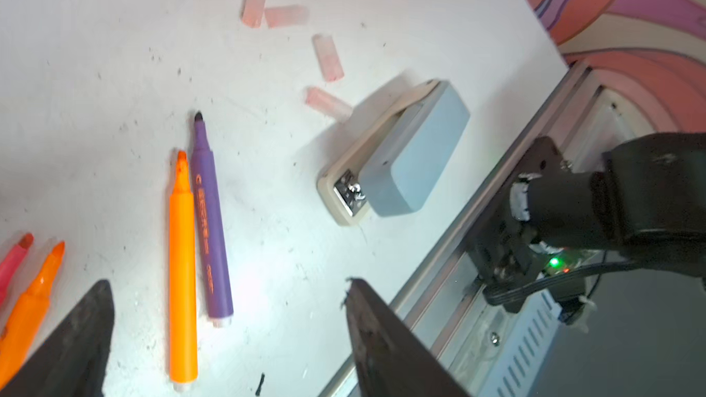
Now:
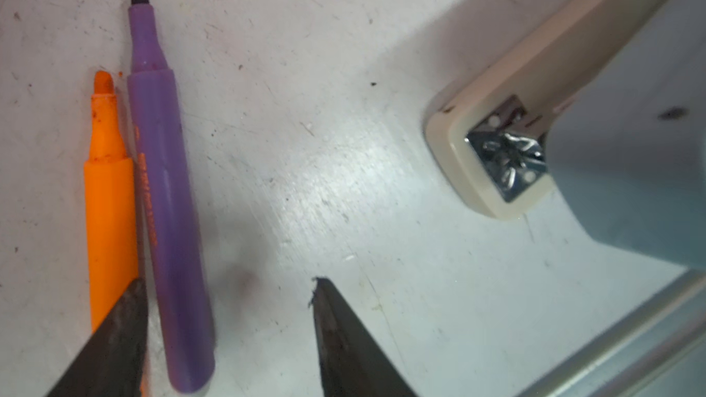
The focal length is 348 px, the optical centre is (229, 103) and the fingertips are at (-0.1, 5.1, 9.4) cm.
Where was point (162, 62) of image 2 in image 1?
[208, 147]
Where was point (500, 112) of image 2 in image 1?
[344, 176]
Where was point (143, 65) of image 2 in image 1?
[201, 148]
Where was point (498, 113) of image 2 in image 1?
[344, 176]
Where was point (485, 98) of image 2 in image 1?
[338, 171]
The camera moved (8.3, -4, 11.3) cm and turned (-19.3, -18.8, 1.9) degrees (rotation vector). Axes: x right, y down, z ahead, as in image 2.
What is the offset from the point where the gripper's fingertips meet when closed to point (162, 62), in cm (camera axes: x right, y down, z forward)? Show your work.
Match in image 1: (208, 147)
Lens distortion: small
Corrected for the turn = (208, 147) rotated by (19.3, 18.8, -1.9) degrees = (326, 25)
Parallax in x = 326 - 162 = 164 px
Pixels from centre = 326 - 229 = 97 px
Depth = (focal length * move right - pixels from centre * move ahead) / parallax = (348 * 8.3 - 97 * 11.3) / 164 = (2888.4 - 1096.1) / 164 = 1792.3 / 164 = 10.9 cm
Right of the camera = (x - centre x) * depth / focal length = (162 - 229) * 10.9 / 348 = -2.1 cm
Down from the camera = (y - centre y) * depth / focal length = (62 - 103) * 10.9 / 348 = -1.3 cm
From the fingertips = (right, down, depth) - fingertips = (-2.1, -1.3, 10.9) - (-0.1, 5.1, 9.4) = (-2.0, -6.4, 1.5) cm
Between the fingers? no
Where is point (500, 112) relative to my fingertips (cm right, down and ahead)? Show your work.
Match in image 1: (344, 176)
Lens distortion: small, but non-square pixels can throw off triangulation
Depth by eye ≈ 11.0 cm
Right of the camera = (x - centre x) * depth / focal length = (500 - 229) * 11.0 / 348 = 8.6 cm
Down from the camera = (y - centre y) * depth / focal length = (112 - 103) * 11.0 / 348 = 0.3 cm
From the fingertips = (right, down, depth) - fingertips = (8.6, 0.3, 11.0) - (-0.1, 5.1, 9.4) = (8.7, -4.8, 1.6) cm
Between the fingers? no
